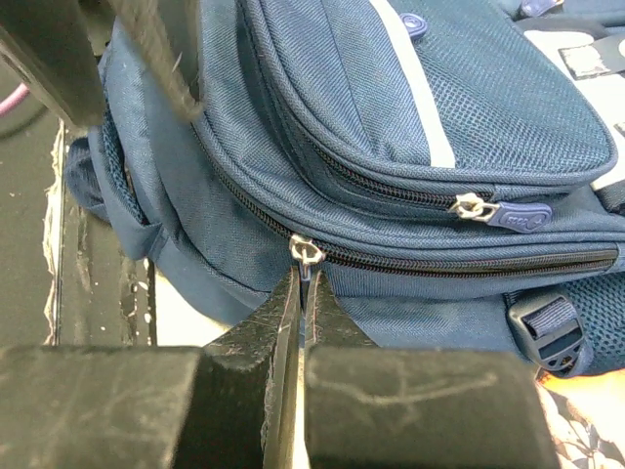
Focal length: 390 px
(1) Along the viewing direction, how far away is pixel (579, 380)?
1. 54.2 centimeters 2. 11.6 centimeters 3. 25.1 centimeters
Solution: 3
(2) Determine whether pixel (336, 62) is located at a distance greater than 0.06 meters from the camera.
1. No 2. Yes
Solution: 2
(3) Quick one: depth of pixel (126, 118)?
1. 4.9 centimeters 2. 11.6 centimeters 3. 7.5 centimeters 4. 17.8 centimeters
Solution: 4
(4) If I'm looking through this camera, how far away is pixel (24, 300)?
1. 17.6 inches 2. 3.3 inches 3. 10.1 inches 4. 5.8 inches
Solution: 3
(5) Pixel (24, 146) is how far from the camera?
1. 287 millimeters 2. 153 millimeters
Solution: 1
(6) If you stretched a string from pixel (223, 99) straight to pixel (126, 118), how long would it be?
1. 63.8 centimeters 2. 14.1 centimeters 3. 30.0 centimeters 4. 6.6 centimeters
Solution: 4
